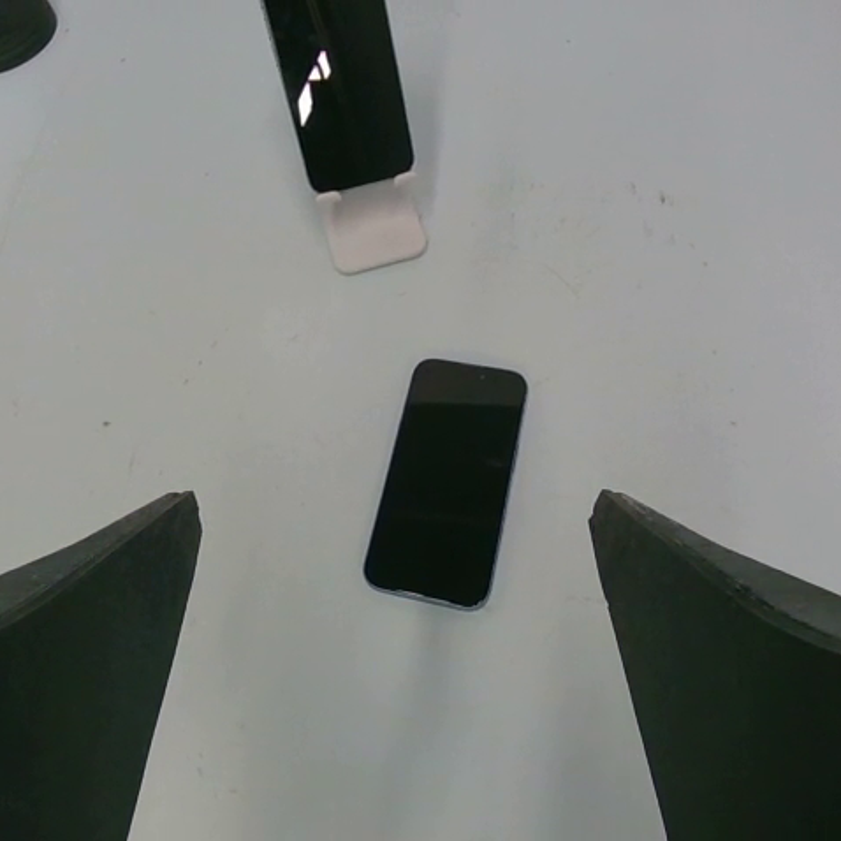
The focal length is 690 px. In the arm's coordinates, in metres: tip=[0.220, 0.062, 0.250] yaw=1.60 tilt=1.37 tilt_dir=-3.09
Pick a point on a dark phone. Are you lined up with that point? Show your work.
Dark phone: pixel (333, 44)
Where the gripper would land if it went straight down: (444, 668)
Offset right in the image ≈ -0.048 m
Offset up in the image ≈ 0.330 m
Image right, in the arm's axes = (cos(yaw), sin(yaw)) = (cos(1.60), sin(1.60)) = (-0.029, 1.000)
Image up, in the arm's axes = (-sin(yaw), cos(yaw)) = (-1.000, -0.029)
Move = offset right × image right + offset up × image up = -0.048 × (-0.029, 1.000) + 0.330 × (-1.000, -0.029) = (-0.329, -0.058) m
Goal = tip + move = (0.220, 0.062) + (-0.329, -0.058) = (-0.109, 0.004) m
Distance to move = √((-0.329)² + (-0.058)²) = 0.334 m
Lined up (within 0.02 m)? 0.334 ≥ 0.02, so no
